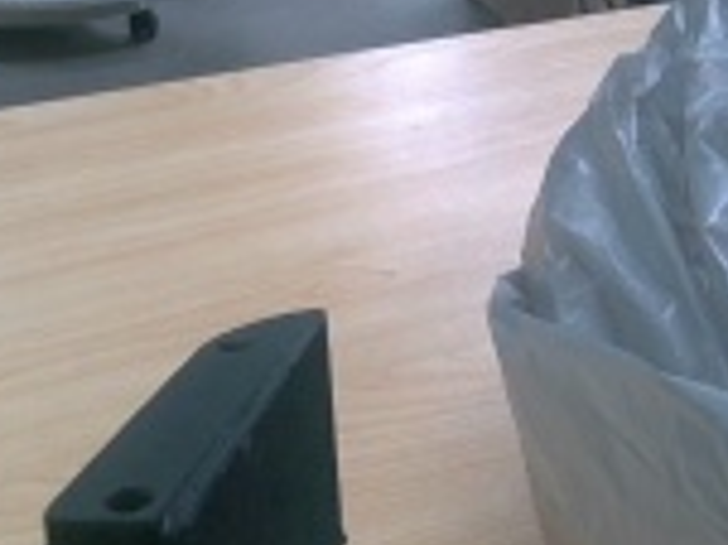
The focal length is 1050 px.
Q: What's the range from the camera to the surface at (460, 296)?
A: About 35.2 centimetres.
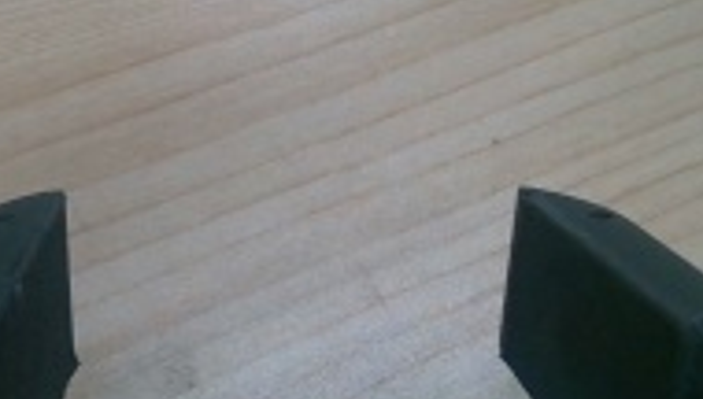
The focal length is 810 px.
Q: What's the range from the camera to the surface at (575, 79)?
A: About 16.9 centimetres.
